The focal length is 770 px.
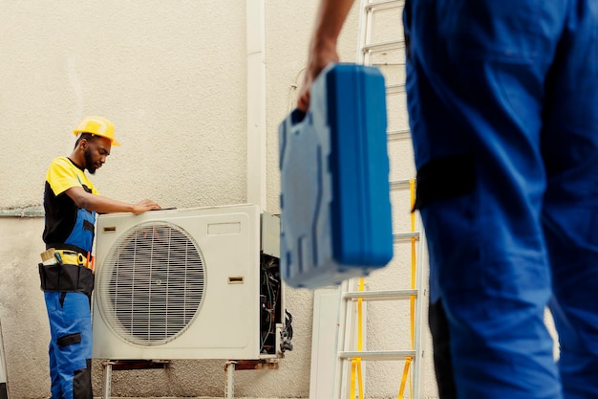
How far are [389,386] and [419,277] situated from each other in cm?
85

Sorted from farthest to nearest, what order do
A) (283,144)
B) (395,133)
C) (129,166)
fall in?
1. (129,166)
2. (395,133)
3. (283,144)

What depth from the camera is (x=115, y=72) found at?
430 centimetres

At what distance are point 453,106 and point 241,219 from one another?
8.15ft

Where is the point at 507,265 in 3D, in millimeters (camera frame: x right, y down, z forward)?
(218, 69, 801)

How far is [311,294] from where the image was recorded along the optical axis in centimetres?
370

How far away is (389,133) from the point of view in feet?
10.4

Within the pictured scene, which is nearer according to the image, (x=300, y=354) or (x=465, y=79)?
(x=465, y=79)

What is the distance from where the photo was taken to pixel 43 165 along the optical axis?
4.34 metres

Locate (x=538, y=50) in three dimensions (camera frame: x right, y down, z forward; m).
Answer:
(0.26, -0.16, 0.84)

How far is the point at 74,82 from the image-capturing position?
4375mm

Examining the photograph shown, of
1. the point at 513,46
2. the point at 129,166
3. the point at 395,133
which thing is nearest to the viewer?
the point at 513,46

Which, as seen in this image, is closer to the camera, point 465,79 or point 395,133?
point 465,79

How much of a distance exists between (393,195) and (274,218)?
1.95 ft

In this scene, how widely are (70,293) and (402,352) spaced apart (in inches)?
62.4

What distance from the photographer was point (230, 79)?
407cm

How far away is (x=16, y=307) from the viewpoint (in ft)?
13.7

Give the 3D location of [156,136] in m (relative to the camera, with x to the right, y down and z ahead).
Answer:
(-0.77, -0.34, 4.15)

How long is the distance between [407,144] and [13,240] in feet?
7.36

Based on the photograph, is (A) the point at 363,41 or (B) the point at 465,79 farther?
(A) the point at 363,41

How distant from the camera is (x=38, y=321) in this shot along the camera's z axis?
412 centimetres

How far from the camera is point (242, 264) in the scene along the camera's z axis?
3273 mm

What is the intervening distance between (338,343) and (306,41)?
173 cm
